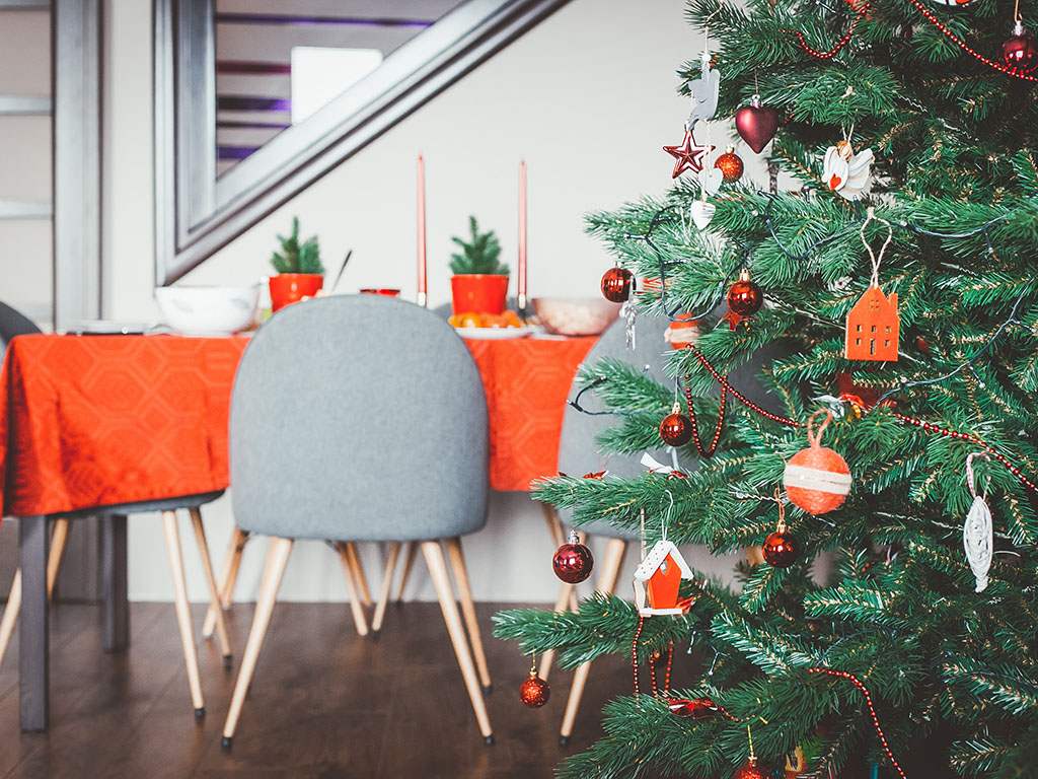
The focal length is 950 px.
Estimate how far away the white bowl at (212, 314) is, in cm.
179.3
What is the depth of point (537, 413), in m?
1.710
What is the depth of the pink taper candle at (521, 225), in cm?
210.0
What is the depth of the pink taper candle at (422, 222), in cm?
203.7
